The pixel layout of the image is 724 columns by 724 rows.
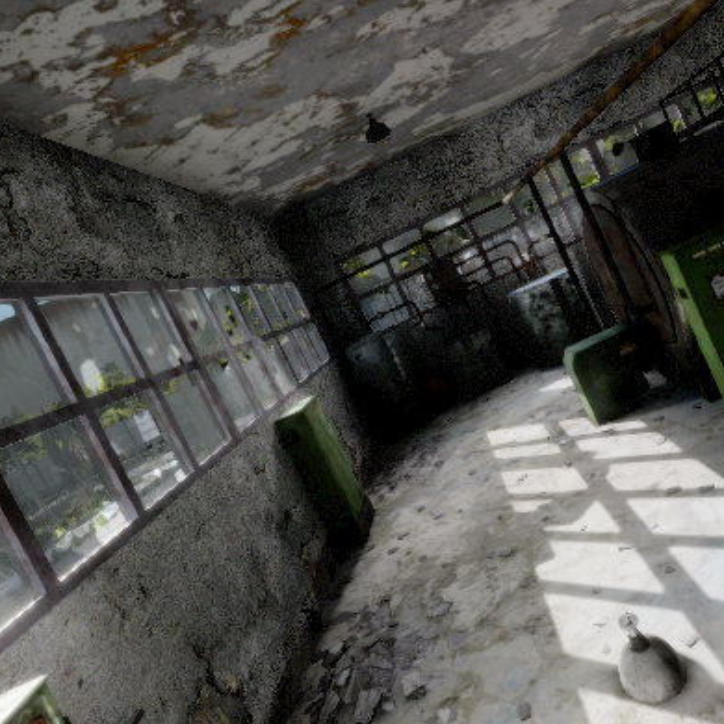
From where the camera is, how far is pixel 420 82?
10799 millimetres

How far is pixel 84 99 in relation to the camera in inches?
263

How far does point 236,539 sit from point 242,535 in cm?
16

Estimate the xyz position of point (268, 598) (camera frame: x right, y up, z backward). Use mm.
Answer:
(-1043, -2755, -7359)

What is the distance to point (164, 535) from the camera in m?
6.03

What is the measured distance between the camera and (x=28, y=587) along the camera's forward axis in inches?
180

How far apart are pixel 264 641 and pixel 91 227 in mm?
5111

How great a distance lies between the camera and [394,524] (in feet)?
33.9

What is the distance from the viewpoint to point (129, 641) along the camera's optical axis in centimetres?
503

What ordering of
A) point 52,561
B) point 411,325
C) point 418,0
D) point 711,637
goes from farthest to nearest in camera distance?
point 52,561, point 411,325, point 418,0, point 711,637

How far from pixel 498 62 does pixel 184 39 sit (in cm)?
758

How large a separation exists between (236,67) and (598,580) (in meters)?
7.23

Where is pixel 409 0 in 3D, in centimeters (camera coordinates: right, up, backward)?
(64, 473, -744)

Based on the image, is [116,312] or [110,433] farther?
[110,433]

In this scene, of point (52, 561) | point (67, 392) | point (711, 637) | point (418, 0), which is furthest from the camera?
point (52, 561)

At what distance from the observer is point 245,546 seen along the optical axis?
7403mm

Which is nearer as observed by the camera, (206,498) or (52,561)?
(206,498)

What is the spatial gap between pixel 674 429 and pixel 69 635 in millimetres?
7646

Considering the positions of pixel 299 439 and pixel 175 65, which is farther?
pixel 299 439

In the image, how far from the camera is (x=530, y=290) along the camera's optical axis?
14.7 metres

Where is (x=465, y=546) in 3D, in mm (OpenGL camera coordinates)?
(1468, -2515, -8239)

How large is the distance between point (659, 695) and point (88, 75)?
7590 mm

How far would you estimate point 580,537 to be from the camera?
22.8 ft
